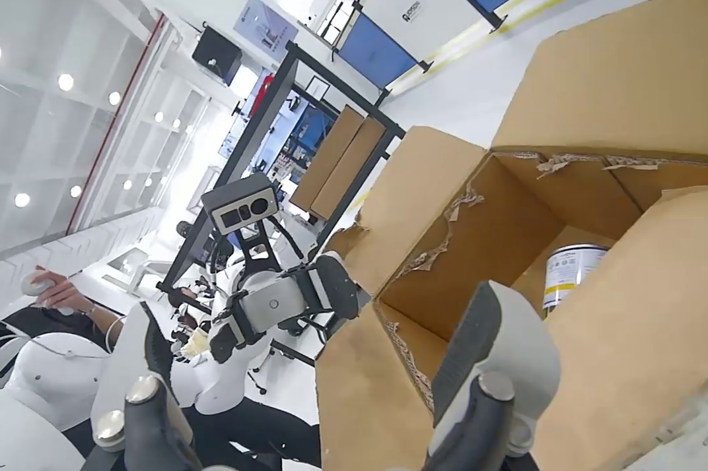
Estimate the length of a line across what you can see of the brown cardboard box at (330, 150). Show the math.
Actual size ≈ 30.1 cm
Edges: (297, 206), (355, 111)
Size in pixels = √((355 − 297)² + (206 − 111)²) = 111 px
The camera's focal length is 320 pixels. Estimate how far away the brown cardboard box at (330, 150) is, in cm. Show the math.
Depth = focal length × actual size ÷ size in pixels = 320 × 30.1 ÷ 111 = 86.8 cm
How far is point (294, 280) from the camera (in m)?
0.300
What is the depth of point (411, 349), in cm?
34.4
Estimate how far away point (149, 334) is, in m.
0.099
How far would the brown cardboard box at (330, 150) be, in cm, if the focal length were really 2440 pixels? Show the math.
Depth = focal length × actual size ÷ size in pixels = 2440 × 30.1 ÷ 111 = 661.7 cm
